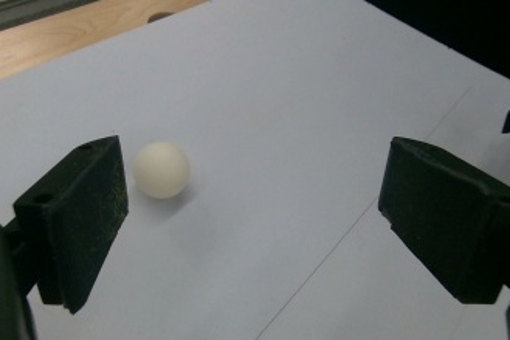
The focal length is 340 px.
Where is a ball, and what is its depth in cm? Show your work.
Pixel: (161, 168)
Edges: (134, 170), (191, 170)
Span in pixels = 191 - 134 = 57 px
True span ≈ 3.8 cm
Distance from the camera = focal length × true span / span in pixels = 340 × 3.8 / 57 = 22.7 cm
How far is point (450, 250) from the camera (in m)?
0.080
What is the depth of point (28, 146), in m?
0.258
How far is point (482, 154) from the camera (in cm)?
33.1
